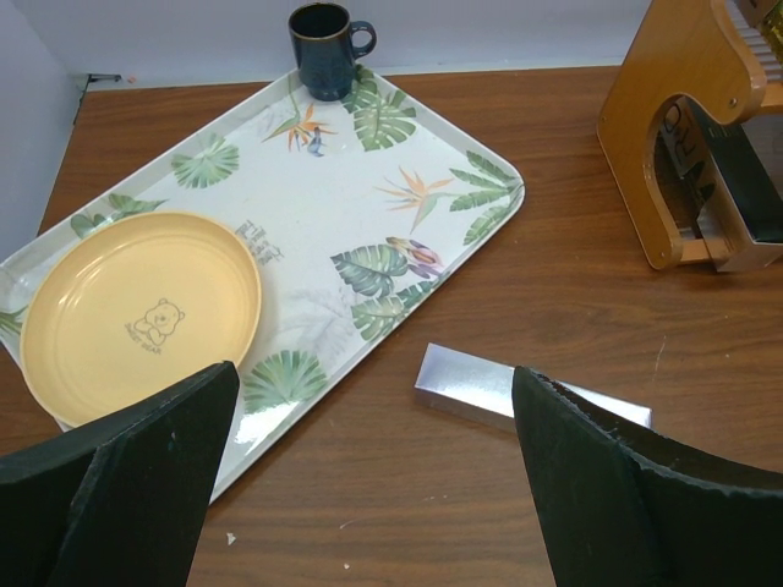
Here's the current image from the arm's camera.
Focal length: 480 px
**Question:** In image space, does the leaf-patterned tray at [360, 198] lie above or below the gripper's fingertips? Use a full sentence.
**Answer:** The leaf-patterned tray at [360, 198] appears above the gripper's fingertips in the image.

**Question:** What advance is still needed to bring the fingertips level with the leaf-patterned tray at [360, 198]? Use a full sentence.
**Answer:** Depth-wise, along the approach, the leaf-patterned tray lies in front of the fingers by 30.8 cm.

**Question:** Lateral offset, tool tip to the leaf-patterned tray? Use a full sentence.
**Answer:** To line the gripper up with the leaf-patterned tray, it needs to move 2.8 cm to the left.

